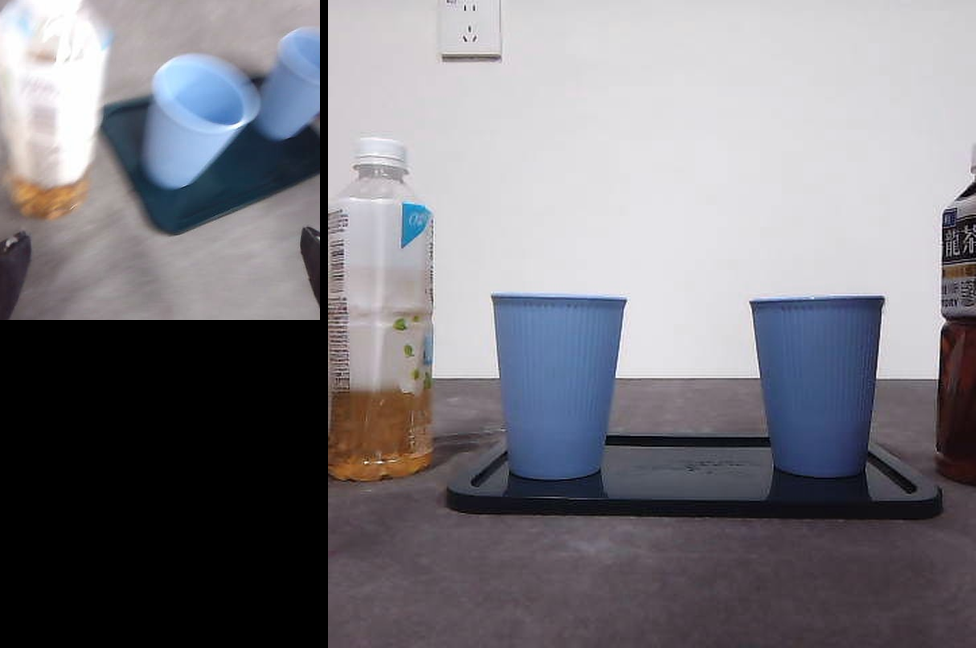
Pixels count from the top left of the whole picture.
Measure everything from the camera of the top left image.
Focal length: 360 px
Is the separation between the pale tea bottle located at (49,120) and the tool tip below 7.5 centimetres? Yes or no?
No

